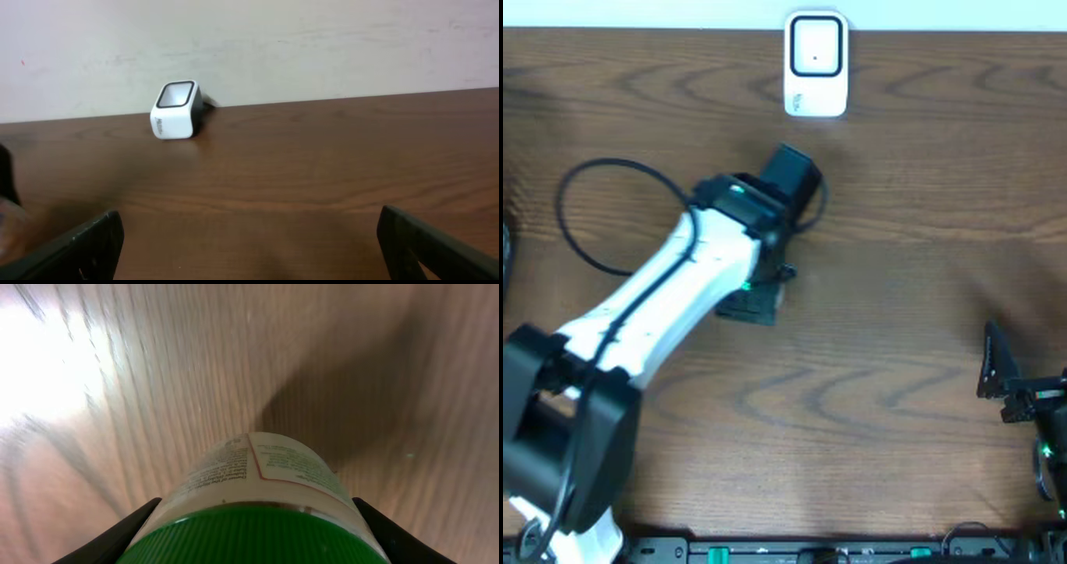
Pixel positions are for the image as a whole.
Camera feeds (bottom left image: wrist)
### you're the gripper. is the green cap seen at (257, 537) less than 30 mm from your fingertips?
no

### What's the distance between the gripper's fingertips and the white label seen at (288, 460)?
About 2.8 cm from the white label seen at (288, 460).

